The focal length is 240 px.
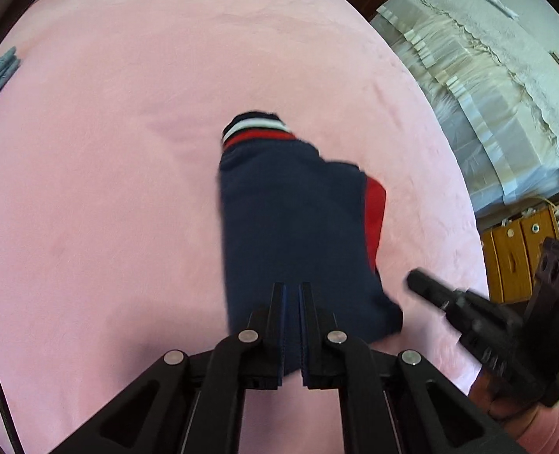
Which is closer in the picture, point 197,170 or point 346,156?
point 197,170

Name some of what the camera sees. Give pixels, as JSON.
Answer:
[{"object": "folded navy-and-red garment", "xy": [294, 231]}]

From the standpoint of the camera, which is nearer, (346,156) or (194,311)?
(194,311)

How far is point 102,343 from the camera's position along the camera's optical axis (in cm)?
10.0

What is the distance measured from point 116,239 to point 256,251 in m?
0.090

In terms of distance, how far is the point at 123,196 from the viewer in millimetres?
135

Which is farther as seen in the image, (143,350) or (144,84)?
(144,84)

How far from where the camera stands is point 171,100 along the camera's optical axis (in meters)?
0.174

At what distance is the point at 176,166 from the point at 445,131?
110.6 cm

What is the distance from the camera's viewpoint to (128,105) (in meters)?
0.157

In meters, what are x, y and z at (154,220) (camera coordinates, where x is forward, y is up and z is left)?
(0.139, 0.005, 0.081)

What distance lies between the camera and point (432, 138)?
13.22 inches

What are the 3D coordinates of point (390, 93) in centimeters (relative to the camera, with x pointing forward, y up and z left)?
(33.6, 23.3, -19.1)

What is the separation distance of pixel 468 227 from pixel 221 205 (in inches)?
14.25

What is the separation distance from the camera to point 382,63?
39.4 cm

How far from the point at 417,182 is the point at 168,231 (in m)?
0.277

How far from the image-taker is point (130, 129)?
0.496 ft

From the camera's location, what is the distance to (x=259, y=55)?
0.794 feet
